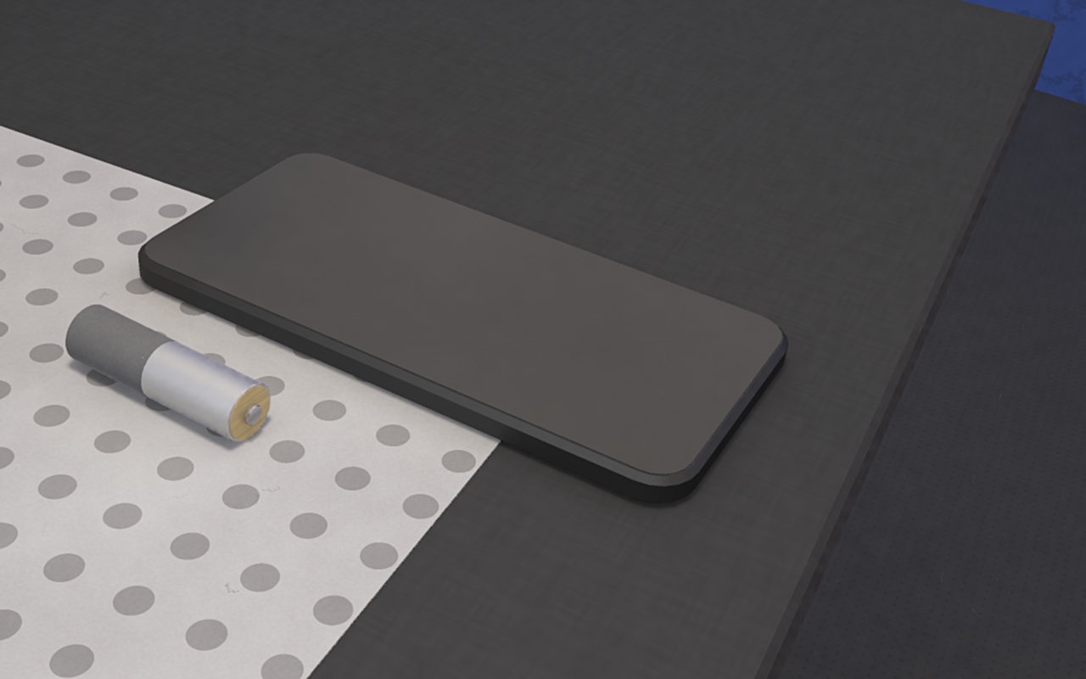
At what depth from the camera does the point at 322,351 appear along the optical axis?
315 millimetres

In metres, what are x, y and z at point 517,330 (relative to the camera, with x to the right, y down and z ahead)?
(-0.006, -0.002, 0.323)

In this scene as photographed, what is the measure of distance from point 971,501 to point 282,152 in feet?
4.707

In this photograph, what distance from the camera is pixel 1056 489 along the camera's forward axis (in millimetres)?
1702

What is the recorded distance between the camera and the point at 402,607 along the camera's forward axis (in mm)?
259

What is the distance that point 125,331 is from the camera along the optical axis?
0.299 m

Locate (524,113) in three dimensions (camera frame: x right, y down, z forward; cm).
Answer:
(-0.6, -7.6, 44.1)

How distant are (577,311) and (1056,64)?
266.6cm

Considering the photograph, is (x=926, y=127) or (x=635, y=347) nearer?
(x=635, y=347)

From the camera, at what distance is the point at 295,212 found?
0.359m

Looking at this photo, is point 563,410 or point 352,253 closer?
point 563,410

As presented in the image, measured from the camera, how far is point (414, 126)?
42.6cm

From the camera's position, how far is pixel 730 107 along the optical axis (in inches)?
18.09

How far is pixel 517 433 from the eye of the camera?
29.6cm

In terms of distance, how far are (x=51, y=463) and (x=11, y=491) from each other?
11 mm

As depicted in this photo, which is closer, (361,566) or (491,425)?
(361,566)
